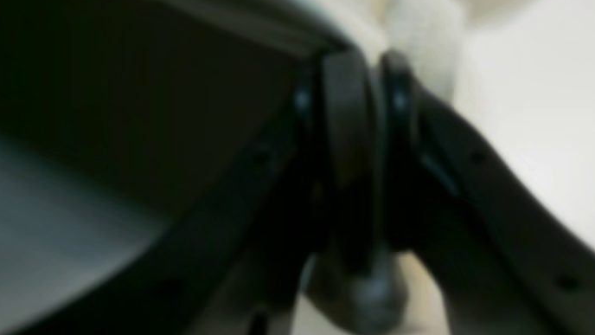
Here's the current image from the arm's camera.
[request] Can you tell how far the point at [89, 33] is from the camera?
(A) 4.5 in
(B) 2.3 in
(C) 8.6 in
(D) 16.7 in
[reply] C
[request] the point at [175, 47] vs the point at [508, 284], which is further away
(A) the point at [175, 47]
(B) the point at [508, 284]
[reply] A
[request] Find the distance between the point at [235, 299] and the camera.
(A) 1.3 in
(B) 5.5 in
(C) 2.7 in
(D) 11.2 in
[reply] C
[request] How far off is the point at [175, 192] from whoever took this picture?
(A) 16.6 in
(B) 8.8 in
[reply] B
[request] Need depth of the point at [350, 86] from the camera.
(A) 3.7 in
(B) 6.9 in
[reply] A
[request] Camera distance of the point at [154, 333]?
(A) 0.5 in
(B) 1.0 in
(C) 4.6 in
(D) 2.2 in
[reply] D
